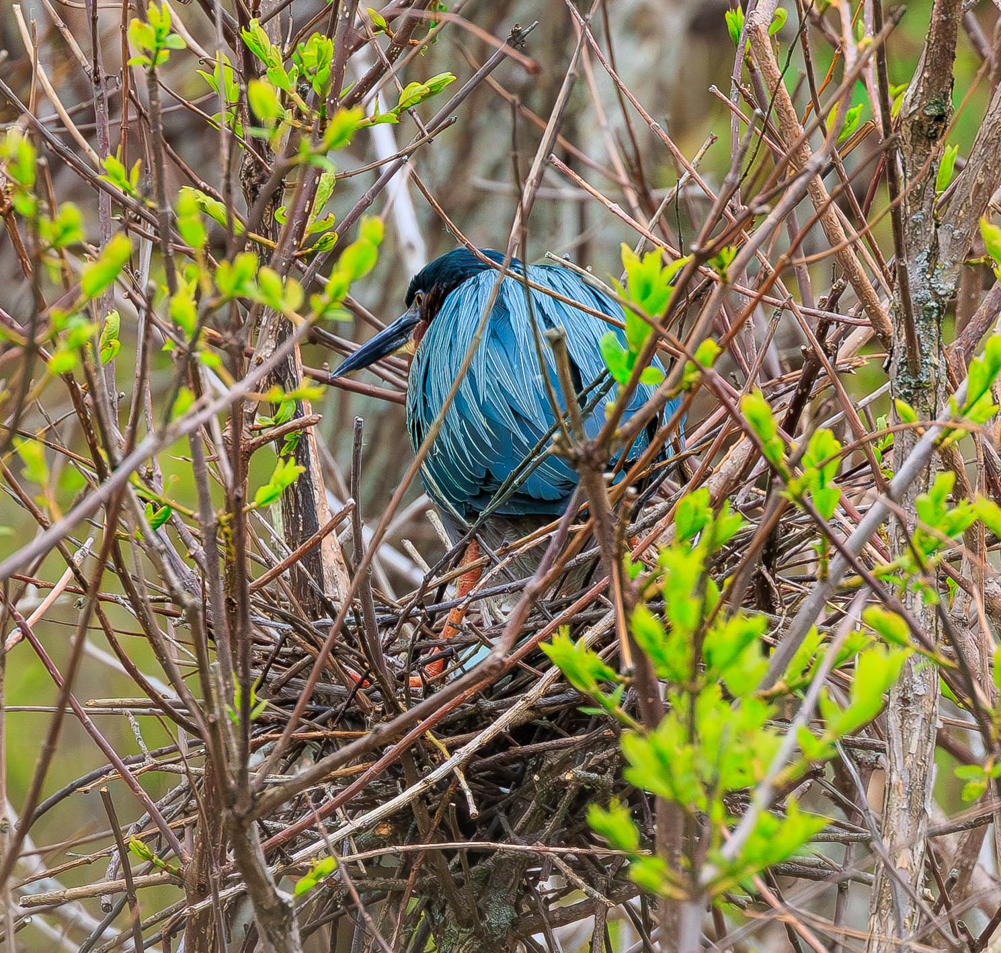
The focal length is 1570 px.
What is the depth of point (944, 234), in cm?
51.5
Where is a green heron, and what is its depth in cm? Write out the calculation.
Position in the image: (499, 390)
Opposite edges: (466, 594), (493, 251)
Span in the image = √((493 - 466)² + (594 - 251)²) = 344 px
Real span ≈ 15.5 cm
Distance from the camera = focal length · real span / span in the image = 1570 · 15.5 / 344 = 70.7 cm
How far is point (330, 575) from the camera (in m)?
0.68
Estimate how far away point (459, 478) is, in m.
0.71
